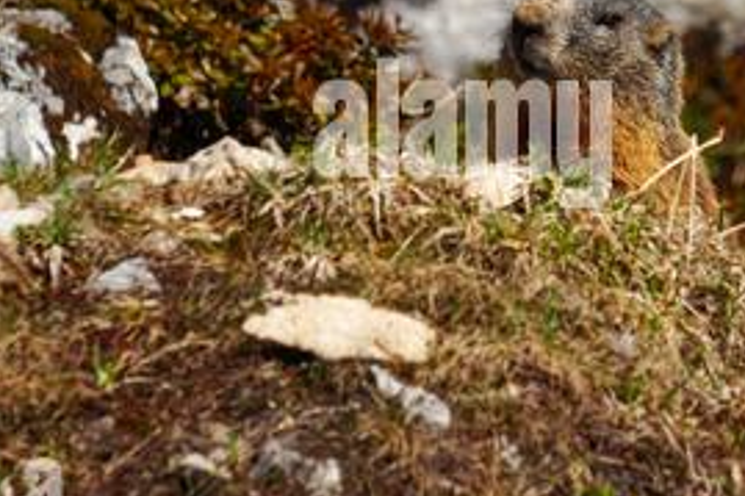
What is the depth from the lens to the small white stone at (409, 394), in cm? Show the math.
Opposite edges: (371, 377), (451, 418)
Actual size across the line of sight ≈ 20.5 cm
Size in pixels = sqrt((451 - 371)^2 + (418 - 377)^2) = 90 px
Focal length ≈ 2060 px
Depth = focal length * actual size / size in pixels = 2060 * 20.5 / 90 = 469.2 cm
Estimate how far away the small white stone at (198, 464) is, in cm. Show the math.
Opposite edges: (173, 460), (232, 473)
Actual size across the line of sight ≈ 13.0 cm
Size in pixels = sqrt((232 - 173)^2 + (473 - 460)^2) = 60 px
Depth = focal length * actual size / size in pixels = 2060 * 13.0 / 60 = 446.3 cm
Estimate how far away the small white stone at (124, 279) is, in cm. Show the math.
Opposite edges: (87, 285), (160, 285)
Actual size across the line of sight ≈ 17.6 cm
Size in pixels = 160 - 87 = 73 px
Depth = focal length * actual size / size in pixels = 2060 * 17.6 / 73 = 496.7 cm
